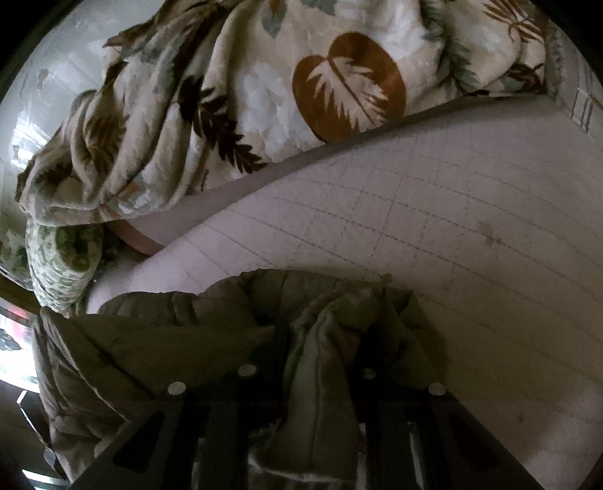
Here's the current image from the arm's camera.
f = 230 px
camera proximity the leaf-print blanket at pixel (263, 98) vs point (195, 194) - the leaf-print blanket at pixel (263, 98)
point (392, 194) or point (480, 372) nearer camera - point (480, 372)
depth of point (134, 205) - 24.3 cm
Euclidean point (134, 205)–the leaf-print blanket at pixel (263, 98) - 21.5 cm
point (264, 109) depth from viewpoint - 20.2 cm
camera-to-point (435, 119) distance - 22.6 cm
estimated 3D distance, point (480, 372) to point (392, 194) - 17.7 cm
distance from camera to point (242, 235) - 26.6 cm
